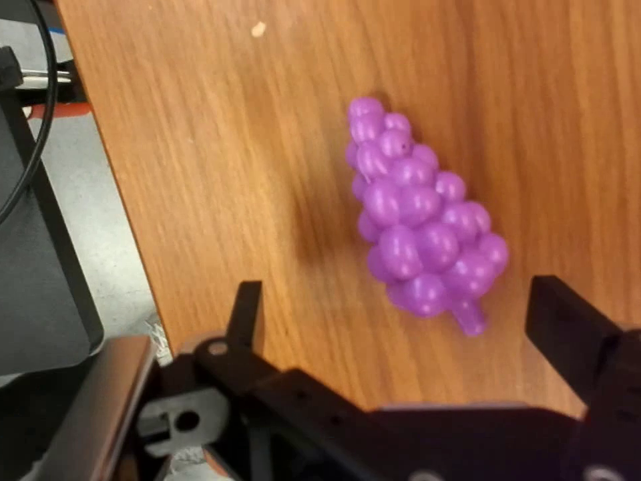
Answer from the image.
So how far away from us is the toy at (x=419, y=214) in this picture? Measure in cm. Format: JSON
=> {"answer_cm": 16}
Which is closer to the camera if you compare the spot at (x=499, y=245) and the spot at (x=578, y=412)? Format: JSON
=> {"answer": "spot at (x=499, y=245)"}
What is the depth value of the spot at (x=630, y=281)? Measure in cm. Format: JSON
=> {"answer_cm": 19}
At what distance from the camera does the spot at (x=461, y=112) appear? Measure in cm. Format: JSON
=> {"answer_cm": 18}
is the spot at (x=216, y=55) further away than 40cm from cam
Format: JSON
=> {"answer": false}
How far does the camera sit from the spot at (x=558, y=257)? Measure in cm. Format: JSON
=> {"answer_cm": 19}
